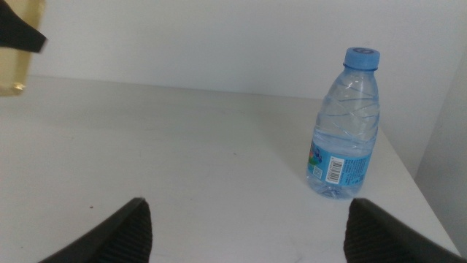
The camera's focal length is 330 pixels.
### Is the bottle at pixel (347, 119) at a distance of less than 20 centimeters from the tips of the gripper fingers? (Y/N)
N

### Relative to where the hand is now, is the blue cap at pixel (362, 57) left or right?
Right

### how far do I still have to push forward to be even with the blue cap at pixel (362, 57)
22.0 centimeters

